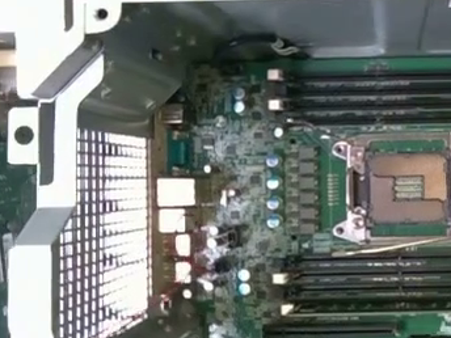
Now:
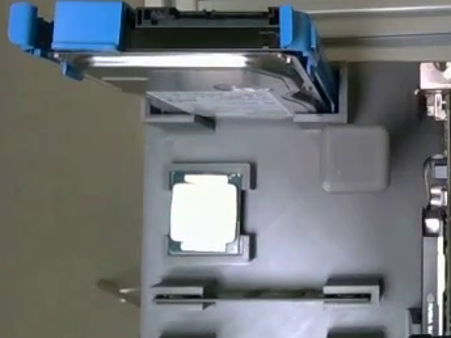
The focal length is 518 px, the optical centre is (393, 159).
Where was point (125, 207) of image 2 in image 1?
hidden
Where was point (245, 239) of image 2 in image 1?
out of view
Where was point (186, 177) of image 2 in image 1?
out of view
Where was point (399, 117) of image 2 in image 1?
hidden
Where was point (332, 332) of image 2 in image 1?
out of view
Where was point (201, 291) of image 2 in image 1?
out of view
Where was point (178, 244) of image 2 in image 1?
out of view
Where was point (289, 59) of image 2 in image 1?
out of view
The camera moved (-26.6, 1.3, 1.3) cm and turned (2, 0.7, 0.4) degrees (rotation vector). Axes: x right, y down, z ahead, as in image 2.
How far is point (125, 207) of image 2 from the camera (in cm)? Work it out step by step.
In image 1: hidden, so can't triangulate
Depth by eye ≈ 119.8 cm
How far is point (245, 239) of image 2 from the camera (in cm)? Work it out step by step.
In image 1: out of view, so can't triangulate
Depth by eye ≈ 33.6 cm
